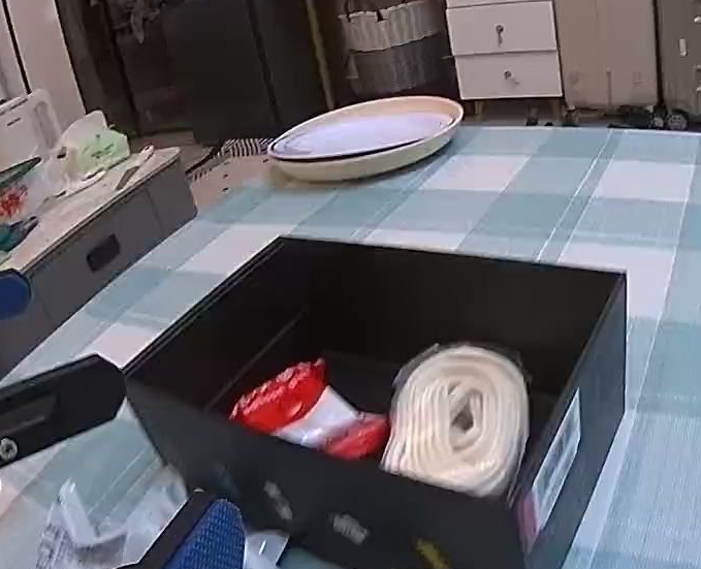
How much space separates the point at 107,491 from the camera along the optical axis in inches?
11.86

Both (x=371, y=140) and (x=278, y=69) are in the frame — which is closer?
(x=371, y=140)

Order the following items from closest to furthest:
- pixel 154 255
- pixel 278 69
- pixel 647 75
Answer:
pixel 154 255 < pixel 647 75 < pixel 278 69

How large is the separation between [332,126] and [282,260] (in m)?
0.398

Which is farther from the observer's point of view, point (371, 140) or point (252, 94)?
point (252, 94)

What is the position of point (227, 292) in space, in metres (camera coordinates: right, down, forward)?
(-0.058, 0.003, 0.293)

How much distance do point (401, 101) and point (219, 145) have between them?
203.3 cm

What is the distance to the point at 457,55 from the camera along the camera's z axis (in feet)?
6.331

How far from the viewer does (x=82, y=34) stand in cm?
283.9

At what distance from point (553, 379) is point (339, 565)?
0.396 ft

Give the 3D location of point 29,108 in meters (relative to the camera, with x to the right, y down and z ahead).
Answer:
(-0.766, -0.403, 1.300)

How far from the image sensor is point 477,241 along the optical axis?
42.6cm

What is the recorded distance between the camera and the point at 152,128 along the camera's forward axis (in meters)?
2.941

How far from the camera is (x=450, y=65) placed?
83.12 inches

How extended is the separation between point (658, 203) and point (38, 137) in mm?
1347

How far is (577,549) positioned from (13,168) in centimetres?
134.9

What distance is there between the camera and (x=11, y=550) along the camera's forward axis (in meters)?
0.279

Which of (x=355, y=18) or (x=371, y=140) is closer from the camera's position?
(x=371, y=140)

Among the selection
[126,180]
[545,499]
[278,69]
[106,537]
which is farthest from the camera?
[278,69]

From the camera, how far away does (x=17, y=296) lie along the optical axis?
0.782 feet

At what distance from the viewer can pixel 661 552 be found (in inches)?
7.62

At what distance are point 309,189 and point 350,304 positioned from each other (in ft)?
0.966

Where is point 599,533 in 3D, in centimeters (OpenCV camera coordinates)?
(9.0, 9.3, 21.0)
